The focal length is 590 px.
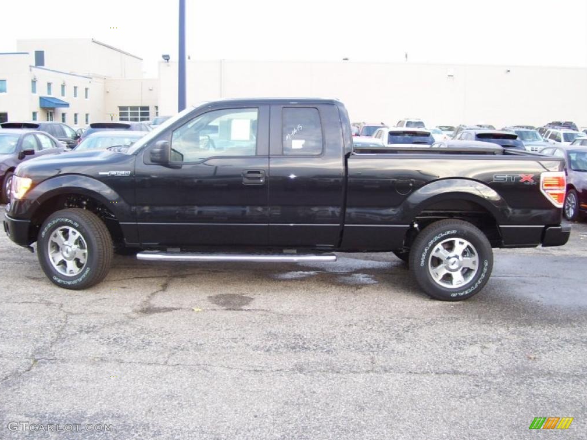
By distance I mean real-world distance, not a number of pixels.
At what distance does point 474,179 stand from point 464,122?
4945 centimetres

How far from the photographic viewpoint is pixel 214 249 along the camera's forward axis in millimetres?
6153

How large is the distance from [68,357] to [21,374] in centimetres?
37

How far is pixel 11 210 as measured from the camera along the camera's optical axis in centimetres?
619

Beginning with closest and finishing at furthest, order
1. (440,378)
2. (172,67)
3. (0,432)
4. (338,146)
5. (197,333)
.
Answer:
1. (0,432)
2. (440,378)
3. (197,333)
4. (338,146)
5. (172,67)

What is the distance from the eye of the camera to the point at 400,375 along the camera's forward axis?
4250 mm

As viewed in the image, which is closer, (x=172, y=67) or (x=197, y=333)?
(x=197, y=333)

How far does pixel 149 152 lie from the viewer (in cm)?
590

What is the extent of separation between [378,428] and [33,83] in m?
53.7

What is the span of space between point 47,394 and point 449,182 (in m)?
4.07

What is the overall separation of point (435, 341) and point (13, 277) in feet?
15.3

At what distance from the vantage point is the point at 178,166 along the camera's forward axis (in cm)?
590

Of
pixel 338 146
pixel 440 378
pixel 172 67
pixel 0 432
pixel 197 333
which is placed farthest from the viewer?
pixel 172 67

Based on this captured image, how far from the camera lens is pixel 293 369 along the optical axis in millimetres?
4306

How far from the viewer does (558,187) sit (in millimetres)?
5923

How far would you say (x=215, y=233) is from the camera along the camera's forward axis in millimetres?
5997

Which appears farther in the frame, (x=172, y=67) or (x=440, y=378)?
(x=172, y=67)

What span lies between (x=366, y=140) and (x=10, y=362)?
47.3ft

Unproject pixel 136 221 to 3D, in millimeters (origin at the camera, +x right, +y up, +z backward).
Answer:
(-1599, -18, -5999)

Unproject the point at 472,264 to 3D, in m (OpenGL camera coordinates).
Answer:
(1.82, -0.45, -5.97)

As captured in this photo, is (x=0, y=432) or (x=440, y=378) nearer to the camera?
(x=0, y=432)

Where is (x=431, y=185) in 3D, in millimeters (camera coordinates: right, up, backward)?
(1379, 343, -5880)

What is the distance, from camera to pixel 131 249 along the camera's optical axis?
6802mm
